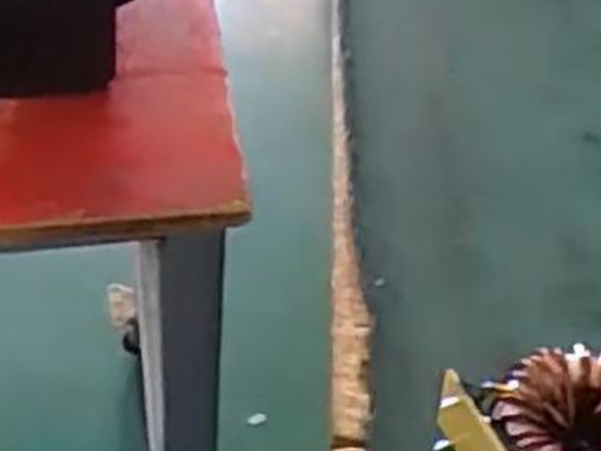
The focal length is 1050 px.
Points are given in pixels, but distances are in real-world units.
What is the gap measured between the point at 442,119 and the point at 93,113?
176 mm

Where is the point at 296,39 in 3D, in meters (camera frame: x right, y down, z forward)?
(-0.007, -0.324, 1.828)

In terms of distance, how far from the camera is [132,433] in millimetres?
1243

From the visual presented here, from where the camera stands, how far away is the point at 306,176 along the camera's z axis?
1695 mm

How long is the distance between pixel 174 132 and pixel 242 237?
1.068m

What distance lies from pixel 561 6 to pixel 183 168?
28.7 centimetres

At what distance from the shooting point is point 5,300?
4.053 feet

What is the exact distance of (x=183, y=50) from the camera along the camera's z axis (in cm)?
58.1

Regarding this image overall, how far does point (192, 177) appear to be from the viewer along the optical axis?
1.696 feet

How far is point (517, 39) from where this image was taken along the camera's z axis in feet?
2.127

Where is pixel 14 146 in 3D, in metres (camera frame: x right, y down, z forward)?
(-0.136, -0.038, 0.510)

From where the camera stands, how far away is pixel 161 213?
502mm

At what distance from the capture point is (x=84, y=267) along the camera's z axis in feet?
4.053

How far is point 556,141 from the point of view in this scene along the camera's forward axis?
555 millimetres

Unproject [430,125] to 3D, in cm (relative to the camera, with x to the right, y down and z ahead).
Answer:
(6.7, -5.1, 53.3)
